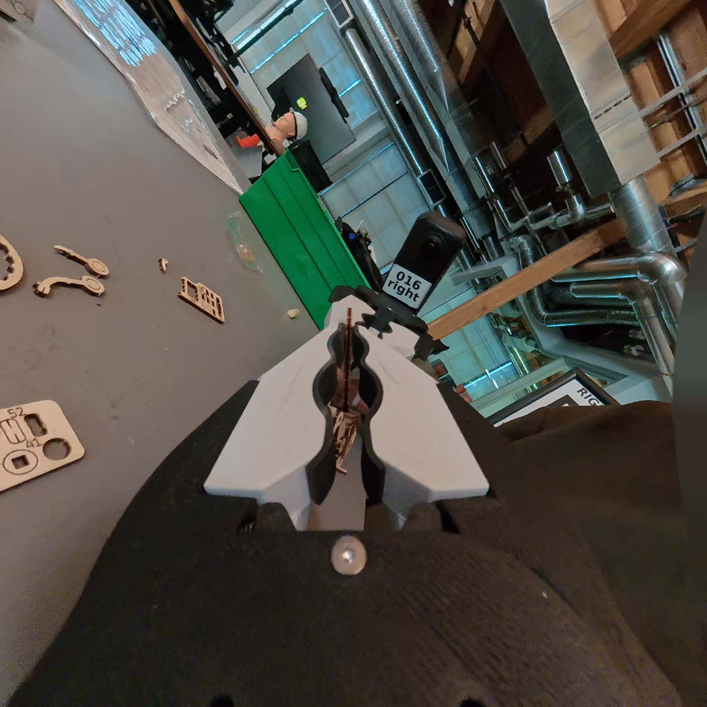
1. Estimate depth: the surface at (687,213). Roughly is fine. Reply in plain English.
Estimated at 7 feet.
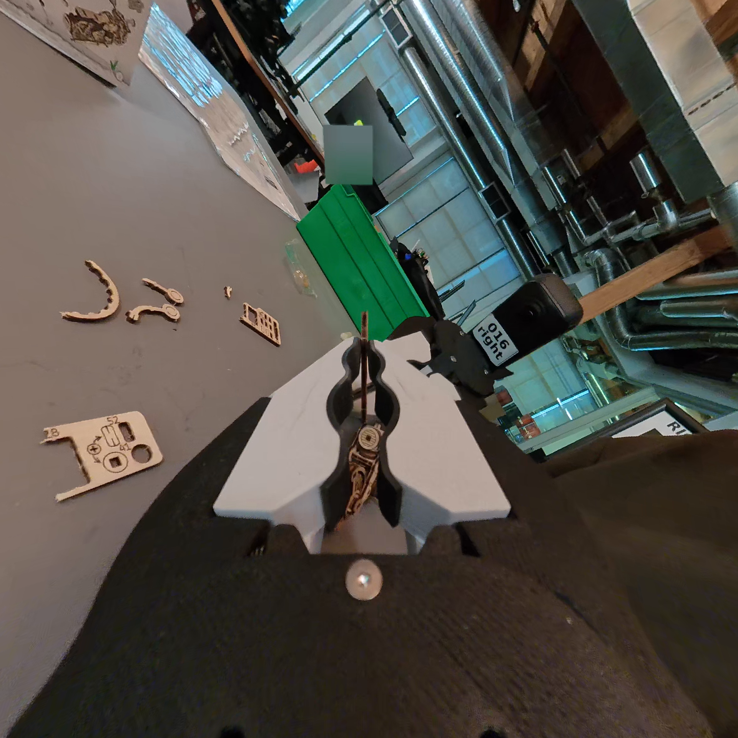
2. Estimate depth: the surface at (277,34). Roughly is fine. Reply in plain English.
Estimated at 6 feet.
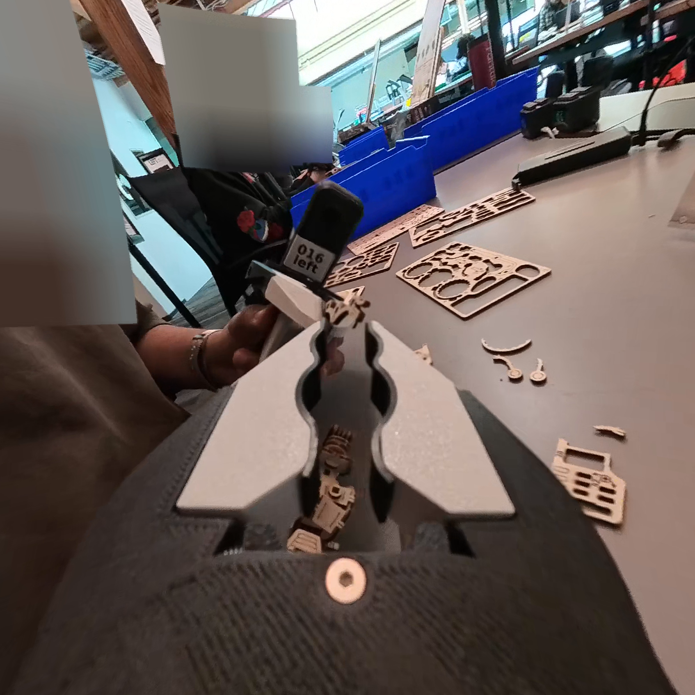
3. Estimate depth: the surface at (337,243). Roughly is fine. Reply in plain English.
Estimated at 1 foot.
